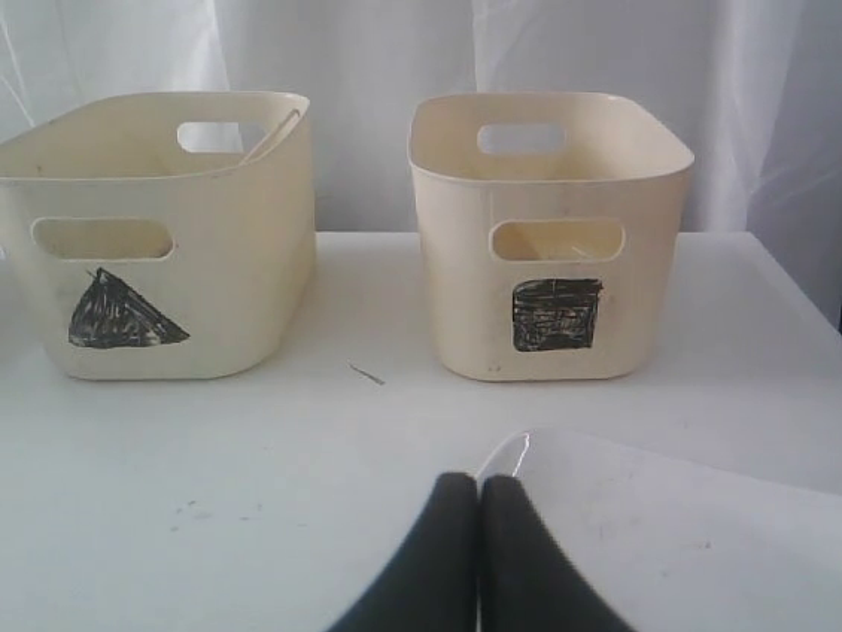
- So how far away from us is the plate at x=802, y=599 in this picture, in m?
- Roughly 0.327 m.
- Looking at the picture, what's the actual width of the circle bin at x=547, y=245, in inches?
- It measures about 5.7 in.
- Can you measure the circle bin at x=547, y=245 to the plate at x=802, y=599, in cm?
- It's about 24.9 cm.
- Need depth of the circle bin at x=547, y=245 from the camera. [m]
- Approximately 0.477 m.
